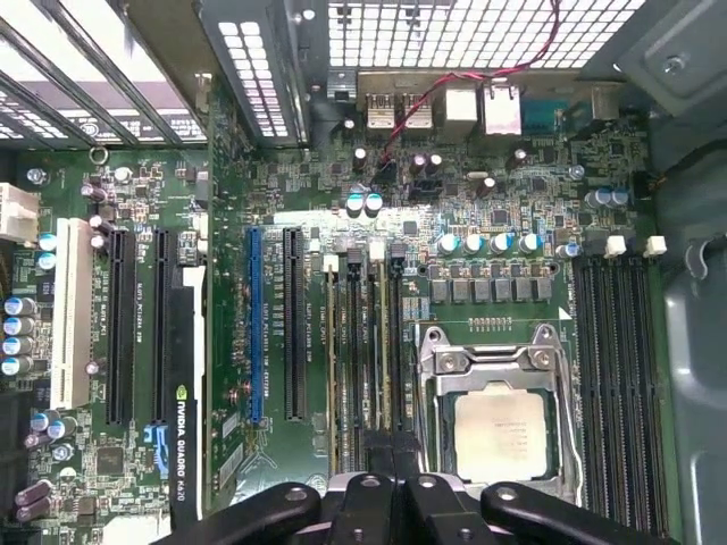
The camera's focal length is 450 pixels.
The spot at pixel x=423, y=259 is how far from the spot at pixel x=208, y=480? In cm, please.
13.5
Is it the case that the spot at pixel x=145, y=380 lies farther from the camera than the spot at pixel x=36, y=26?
Yes
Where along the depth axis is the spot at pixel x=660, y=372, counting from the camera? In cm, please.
22.3
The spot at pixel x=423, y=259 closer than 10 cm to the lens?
No
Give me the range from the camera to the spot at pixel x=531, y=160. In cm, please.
23.2
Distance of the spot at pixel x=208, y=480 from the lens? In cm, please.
14.3
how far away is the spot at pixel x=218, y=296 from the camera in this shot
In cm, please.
15.5
